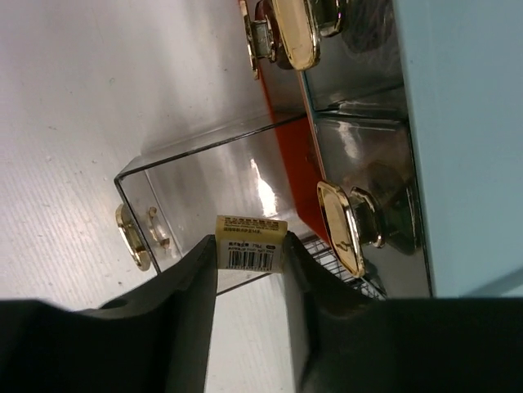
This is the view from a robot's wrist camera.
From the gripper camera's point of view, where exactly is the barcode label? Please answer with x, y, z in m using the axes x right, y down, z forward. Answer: (-0.006, 0.015, 0.140)
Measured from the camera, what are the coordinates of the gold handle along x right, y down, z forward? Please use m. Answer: (-0.070, 0.021, 0.171)
